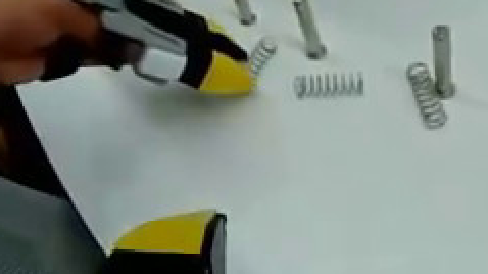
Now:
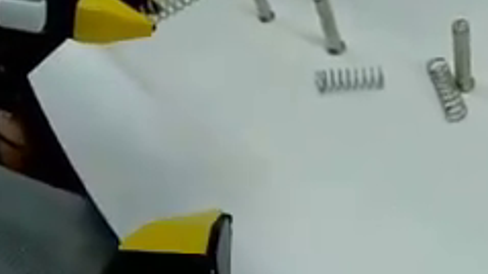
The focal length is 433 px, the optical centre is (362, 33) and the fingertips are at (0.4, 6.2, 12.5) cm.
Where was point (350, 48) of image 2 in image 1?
[330, 52]
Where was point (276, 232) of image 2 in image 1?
[265, 236]
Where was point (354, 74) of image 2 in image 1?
[333, 79]
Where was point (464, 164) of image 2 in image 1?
[448, 170]
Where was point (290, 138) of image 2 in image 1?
[270, 143]
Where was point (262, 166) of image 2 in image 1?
[245, 170]
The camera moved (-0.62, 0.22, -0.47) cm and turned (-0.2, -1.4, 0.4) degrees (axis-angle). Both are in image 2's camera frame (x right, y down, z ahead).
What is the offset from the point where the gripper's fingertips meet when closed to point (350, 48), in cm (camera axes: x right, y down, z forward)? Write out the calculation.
Match in image 1: (330, 52)
Lens distortion: small
Without the rotation = (330, 52) rotated by (0.2, 1.4, -0.4) degrees = (341, 51)
Shift in x = 341 − 350 = -9 px, too small to triangulate
Depth by eye ≈ 36.8 cm
Right of the camera = (x − centre x) × depth ÷ focal length = (350 − 362) × 36.8 ÷ 433 = -1.0 cm
Down from the camera = (y − centre y) × depth ÷ focal length = (48 − 33) × 36.8 ÷ 433 = 1.3 cm
From the fingertips = (right, down, depth) − fingertips = (-1.0, 1.3, 36.8) − (0.4, 6.2, 12.5) = (-1.4, -4.9, 24.3) cm
Between the fingers? no
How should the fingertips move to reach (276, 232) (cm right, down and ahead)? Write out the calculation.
Match in image 1: (265, 236)
Lens distortion: too large to triangulate
Depth by eye ≈ 24.8 cm
Right of the camera ≈ -5.4 cm
Down from the camera ≈ 12.5 cm
From the fingertips = (right, down, depth) − fingertips = (-5.4, 12.5, 24.8) − (0.4, 6.2, 12.5) = (-5.8, 6.3, 12.3) cm
Between the fingers? no
